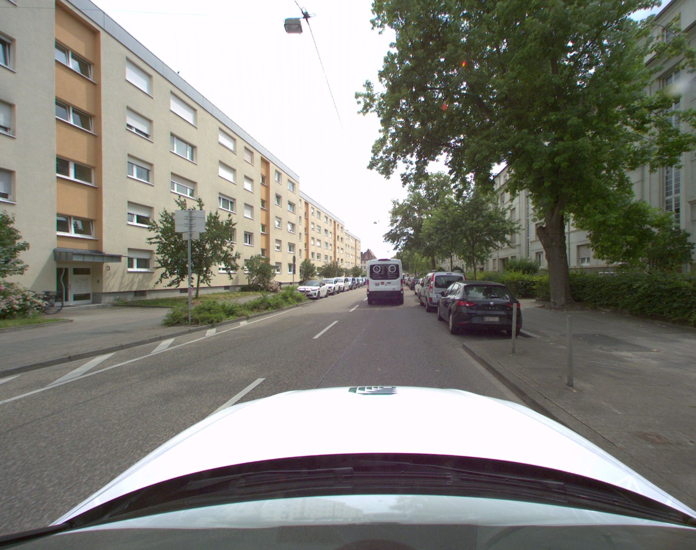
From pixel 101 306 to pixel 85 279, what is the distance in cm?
183

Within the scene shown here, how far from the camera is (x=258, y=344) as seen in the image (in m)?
6.88

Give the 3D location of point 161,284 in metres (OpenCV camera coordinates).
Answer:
(-12.24, 0.61, 20.35)

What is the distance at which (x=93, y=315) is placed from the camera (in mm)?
12881

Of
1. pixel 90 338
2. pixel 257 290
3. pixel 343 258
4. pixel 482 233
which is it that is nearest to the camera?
pixel 90 338

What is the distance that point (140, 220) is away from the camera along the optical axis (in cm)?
2083

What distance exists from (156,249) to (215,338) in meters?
15.2

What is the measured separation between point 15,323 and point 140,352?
686 cm

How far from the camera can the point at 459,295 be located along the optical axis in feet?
24.0

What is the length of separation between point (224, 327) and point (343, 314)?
14.6 feet

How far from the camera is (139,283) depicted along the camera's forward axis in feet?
61.8

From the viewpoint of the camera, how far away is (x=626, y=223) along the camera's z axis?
397 inches

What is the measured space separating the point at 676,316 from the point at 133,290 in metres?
24.1

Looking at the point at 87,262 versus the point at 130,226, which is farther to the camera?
the point at 130,226

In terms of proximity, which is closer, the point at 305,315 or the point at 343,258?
the point at 305,315

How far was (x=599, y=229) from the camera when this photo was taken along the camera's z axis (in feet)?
33.2

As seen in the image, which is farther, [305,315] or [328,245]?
[328,245]

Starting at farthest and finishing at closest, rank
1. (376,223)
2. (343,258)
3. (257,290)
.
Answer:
(343,258), (376,223), (257,290)

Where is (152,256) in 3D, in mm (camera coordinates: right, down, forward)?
(-12449, -1186, 19788)

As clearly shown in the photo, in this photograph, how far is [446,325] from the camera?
345 inches

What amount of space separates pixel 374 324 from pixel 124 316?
10.6 metres

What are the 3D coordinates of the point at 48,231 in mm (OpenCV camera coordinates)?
(-13636, -1954, 14452)

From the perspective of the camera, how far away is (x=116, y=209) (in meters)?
17.5
